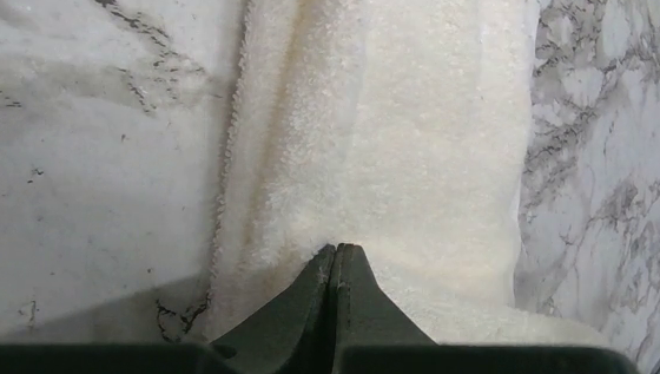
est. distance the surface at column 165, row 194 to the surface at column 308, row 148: 37 millimetres
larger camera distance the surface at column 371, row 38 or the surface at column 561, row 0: the surface at column 561, row 0
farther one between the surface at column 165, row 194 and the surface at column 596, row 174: the surface at column 596, row 174
